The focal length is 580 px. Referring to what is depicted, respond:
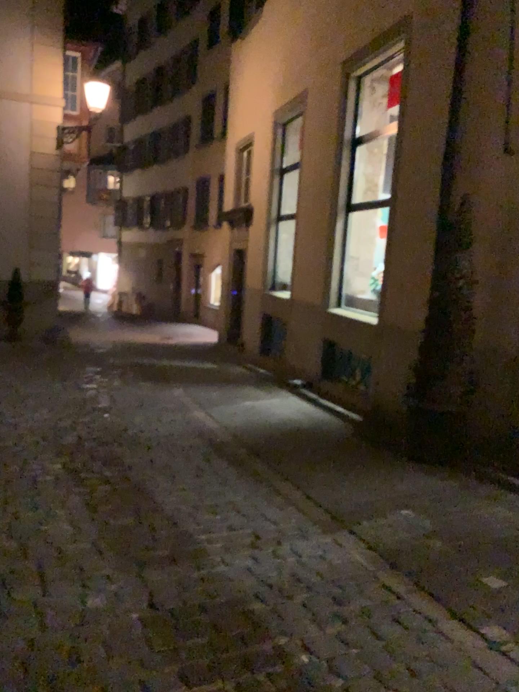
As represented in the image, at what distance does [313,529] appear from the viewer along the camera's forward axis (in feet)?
11.2

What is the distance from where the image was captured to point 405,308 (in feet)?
16.4

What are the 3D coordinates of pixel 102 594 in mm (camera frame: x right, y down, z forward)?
(-673, 1108, 2504)

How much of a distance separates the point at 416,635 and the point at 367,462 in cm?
233

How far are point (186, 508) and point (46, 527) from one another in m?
0.85

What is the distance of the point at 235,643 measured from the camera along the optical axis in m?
2.25

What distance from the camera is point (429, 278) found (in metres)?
4.78

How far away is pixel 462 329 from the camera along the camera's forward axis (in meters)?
4.73

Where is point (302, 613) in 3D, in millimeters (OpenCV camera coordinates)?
(192, 1191, 2506)

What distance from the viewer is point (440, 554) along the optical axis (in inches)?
124

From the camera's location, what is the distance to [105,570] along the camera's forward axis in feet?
8.89

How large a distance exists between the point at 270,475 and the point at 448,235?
2.38 meters

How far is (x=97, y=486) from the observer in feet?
12.4

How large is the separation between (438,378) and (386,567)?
6.96ft

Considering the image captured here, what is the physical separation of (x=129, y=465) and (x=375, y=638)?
241cm

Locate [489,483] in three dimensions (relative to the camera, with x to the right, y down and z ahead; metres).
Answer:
(1.69, 1.06, 4.24)

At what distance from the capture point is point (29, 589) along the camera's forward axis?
2486 millimetres
